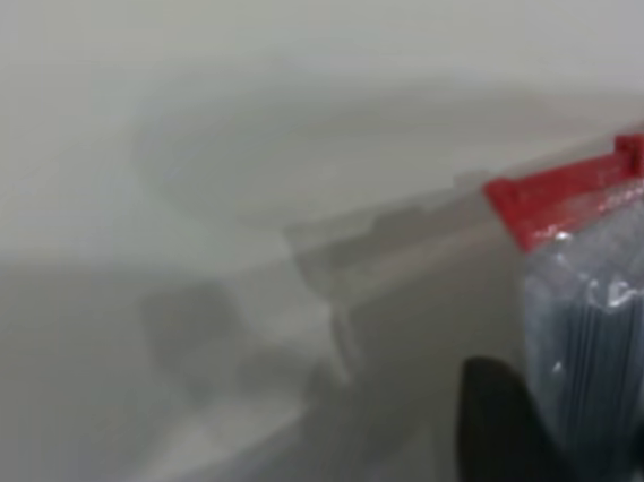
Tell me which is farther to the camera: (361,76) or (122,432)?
(361,76)

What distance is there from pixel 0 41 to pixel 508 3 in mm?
124

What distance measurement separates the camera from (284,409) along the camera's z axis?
130 millimetres

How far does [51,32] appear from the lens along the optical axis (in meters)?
0.12

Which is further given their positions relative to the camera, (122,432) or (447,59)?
(447,59)

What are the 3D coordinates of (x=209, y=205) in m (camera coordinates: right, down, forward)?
(-0.021, -0.007, 0.128)

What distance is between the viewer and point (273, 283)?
0.13 metres

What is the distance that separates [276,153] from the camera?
0.451 ft

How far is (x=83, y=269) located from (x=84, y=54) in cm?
3.7

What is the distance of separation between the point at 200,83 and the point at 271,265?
3.7 cm

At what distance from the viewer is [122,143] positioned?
12.1 centimetres

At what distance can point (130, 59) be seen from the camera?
125 millimetres

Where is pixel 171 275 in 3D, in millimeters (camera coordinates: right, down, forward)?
(-27, 6, 122)

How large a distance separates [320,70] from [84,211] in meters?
0.06

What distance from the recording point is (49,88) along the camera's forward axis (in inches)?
4.58

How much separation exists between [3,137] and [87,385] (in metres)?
0.04

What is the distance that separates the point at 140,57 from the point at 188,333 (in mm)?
51

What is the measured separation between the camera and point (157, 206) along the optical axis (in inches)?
4.83

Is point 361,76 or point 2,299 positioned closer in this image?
point 2,299

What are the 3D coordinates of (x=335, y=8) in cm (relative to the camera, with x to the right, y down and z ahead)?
(0.3, -5.0, 15.2)

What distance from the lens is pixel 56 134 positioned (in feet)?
0.38
